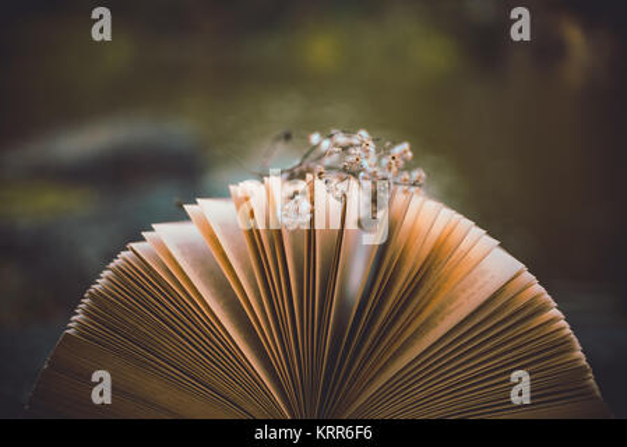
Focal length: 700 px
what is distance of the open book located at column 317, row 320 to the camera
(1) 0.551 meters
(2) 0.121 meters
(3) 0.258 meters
(3)
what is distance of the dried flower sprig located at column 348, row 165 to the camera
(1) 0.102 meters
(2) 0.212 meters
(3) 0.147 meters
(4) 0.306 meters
(4)
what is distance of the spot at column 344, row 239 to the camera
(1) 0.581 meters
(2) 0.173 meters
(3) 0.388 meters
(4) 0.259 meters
(4)
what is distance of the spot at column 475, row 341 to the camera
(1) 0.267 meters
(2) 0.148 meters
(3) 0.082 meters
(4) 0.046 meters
(1)
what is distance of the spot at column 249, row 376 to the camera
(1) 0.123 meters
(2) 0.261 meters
(2)
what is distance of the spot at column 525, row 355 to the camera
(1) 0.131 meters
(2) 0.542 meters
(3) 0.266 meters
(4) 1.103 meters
(3)
